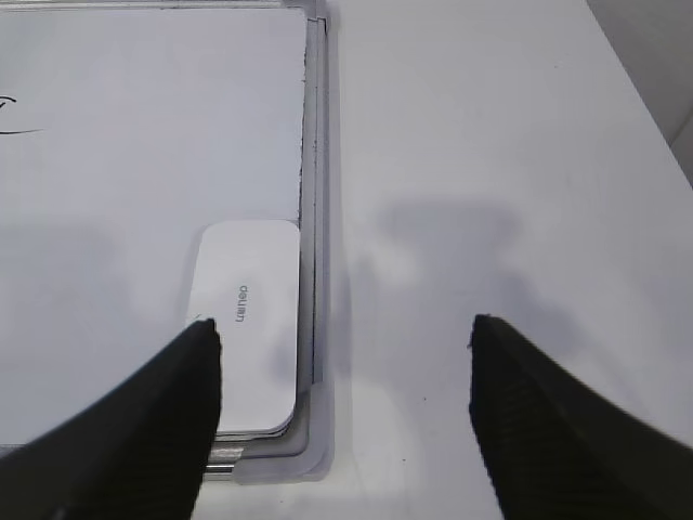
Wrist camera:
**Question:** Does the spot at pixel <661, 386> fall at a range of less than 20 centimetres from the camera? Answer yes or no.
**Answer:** no

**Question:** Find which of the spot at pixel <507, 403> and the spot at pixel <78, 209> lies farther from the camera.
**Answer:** the spot at pixel <78, 209>

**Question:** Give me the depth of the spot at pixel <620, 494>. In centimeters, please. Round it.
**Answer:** 6 centimetres

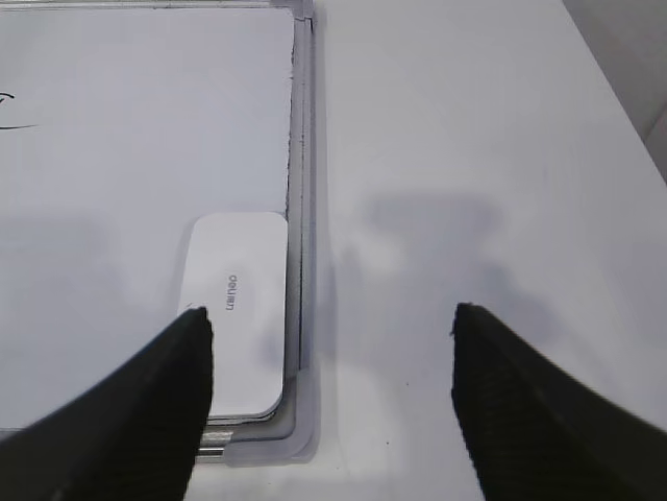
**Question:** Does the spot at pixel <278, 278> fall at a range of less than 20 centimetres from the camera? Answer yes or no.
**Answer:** no

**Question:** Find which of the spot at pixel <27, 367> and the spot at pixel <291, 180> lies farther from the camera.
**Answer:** the spot at pixel <291, 180>

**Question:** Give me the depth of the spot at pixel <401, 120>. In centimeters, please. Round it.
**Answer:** 44 centimetres

